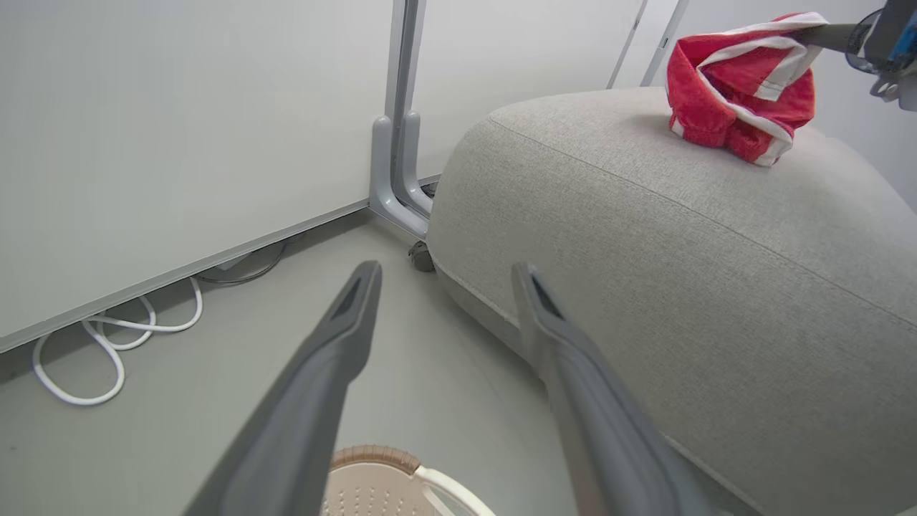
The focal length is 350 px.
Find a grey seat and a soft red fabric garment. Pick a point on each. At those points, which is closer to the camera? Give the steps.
Grey seat: pixel (727, 266), depth ≈ 28.4 cm
Soft red fabric garment: pixel (740, 84), depth ≈ 32.4 cm
Depths: 28.4 < 32.4
Answer: grey seat
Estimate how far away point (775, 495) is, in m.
0.30
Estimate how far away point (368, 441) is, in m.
0.42
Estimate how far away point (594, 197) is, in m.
0.34
